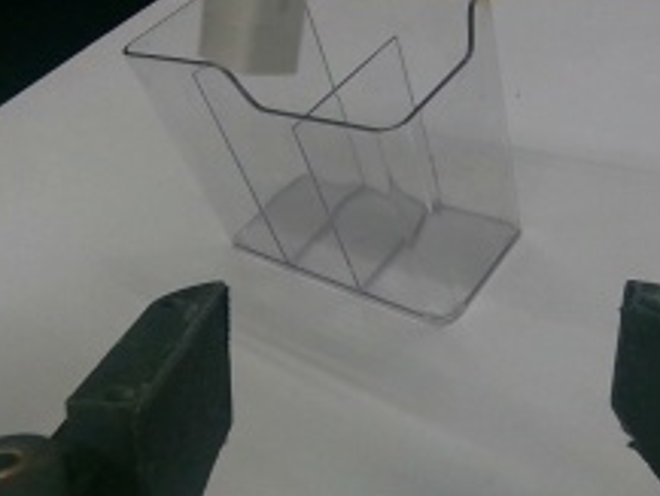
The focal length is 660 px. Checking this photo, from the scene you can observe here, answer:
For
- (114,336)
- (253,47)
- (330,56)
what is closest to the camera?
(253,47)

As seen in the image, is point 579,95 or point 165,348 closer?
point 165,348

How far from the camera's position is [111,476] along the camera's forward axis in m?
0.07

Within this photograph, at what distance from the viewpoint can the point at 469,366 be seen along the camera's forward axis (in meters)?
0.23

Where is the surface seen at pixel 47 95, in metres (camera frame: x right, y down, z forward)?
(-0.232, -0.124, 0.563)

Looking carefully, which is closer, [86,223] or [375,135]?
[375,135]

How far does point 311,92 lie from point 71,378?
0.16 meters

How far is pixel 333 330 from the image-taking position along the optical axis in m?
0.26

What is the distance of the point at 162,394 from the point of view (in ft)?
0.24

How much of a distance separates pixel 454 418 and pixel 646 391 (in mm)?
129

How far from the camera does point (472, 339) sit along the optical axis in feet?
0.77

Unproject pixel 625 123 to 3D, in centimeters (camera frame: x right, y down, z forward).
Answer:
(13.6, -5.7, 30.1)

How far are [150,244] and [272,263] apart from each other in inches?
3.32

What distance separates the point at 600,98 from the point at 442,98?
6.30 inches

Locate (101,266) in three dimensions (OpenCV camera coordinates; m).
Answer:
(-0.118, 0.010, 0.351)

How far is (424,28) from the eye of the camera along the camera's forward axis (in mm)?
224

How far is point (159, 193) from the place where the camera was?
389mm

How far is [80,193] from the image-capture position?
41.9cm

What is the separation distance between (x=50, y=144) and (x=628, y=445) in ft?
1.43

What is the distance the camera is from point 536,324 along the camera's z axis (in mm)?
230

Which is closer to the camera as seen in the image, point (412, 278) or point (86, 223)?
point (412, 278)

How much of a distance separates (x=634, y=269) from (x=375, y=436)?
0.368 ft

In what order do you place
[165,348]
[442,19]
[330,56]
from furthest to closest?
[330,56], [442,19], [165,348]
